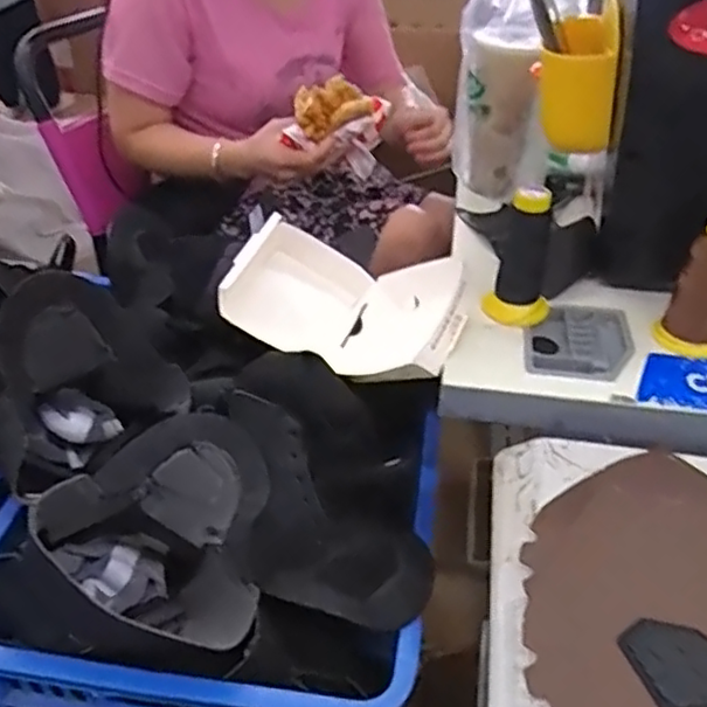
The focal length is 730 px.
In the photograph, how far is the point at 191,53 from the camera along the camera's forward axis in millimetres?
940

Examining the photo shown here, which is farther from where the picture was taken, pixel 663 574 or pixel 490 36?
pixel 490 36

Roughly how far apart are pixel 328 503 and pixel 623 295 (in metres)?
0.35

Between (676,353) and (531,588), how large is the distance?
284mm

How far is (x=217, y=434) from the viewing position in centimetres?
61.6

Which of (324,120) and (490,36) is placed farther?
(324,120)

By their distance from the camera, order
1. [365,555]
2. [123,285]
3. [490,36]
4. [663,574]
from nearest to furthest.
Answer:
[663,574]
[365,555]
[490,36]
[123,285]

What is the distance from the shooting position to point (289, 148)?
0.88 m

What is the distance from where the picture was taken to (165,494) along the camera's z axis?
0.60 metres

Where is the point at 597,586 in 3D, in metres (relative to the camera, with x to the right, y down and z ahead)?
(0.156, 0.149, 0.464)

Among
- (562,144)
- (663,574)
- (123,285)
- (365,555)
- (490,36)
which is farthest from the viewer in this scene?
(123,285)

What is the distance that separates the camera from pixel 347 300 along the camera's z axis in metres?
0.73

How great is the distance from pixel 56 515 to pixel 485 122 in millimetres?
600

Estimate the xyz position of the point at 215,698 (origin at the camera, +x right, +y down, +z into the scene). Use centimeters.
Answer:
(-10.9, 27.2, 57.2)

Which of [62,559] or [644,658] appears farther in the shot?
[62,559]

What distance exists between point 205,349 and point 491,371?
301 mm

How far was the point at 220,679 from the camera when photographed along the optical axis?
0.58 m

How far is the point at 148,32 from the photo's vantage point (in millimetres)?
914

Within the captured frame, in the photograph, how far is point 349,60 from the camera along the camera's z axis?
105.8cm

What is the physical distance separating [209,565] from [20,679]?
0.18 meters

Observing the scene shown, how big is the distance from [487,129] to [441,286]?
0.23 meters

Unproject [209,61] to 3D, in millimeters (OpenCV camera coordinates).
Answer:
(-187, -380, 951)

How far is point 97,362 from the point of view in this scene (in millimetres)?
667
